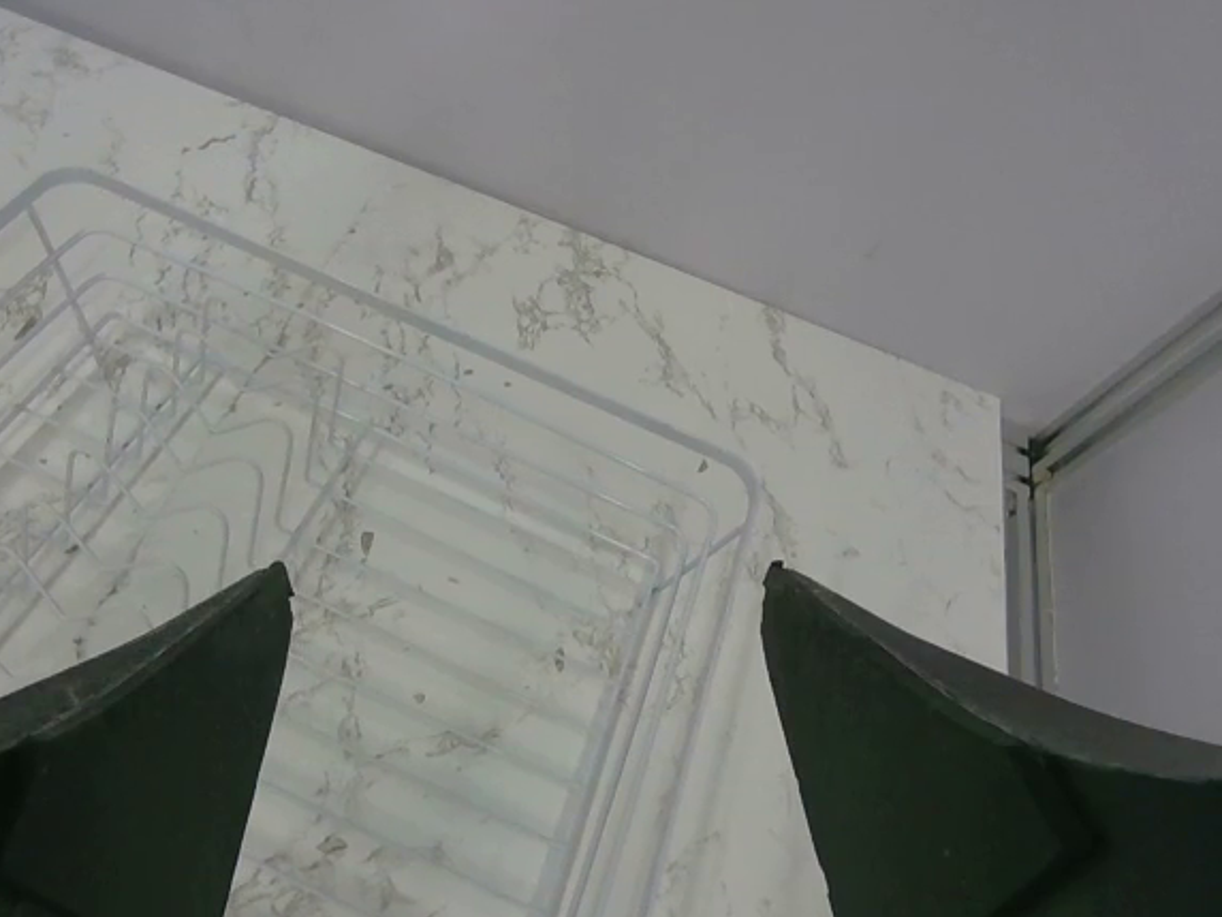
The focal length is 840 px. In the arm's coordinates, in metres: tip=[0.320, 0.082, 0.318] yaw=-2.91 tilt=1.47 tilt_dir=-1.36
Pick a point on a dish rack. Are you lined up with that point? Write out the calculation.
Dish rack: at (122, 407)
Where the gripper would land, going straight down: (398, 872)
Offset right in the picture ≈ -0.184 m
Offset up in the picture ≈ 0.246 m
Picture right, in the arm's axes = (cos(yaw), sin(yaw)) = (cos(-2.91), sin(-2.91)) = (-0.973, -0.230)
Picture up, in the arm's axes = (-sin(yaw), cos(yaw)) = (0.230, -0.973)
Move = offset right × picture right + offset up × picture up = -0.184 × (-0.973, -0.230) + 0.246 × (0.230, -0.973) = (0.236, -0.197) m
New position = tip + move = (0.320, 0.082) + (0.236, -0.197) = (0.556, -0.115) m
Distance to move = √(0.236² + (-0.197)²) = 0.307 m
Lined up (within 0.02 m)? 0.307 ≥ 0.02, so no
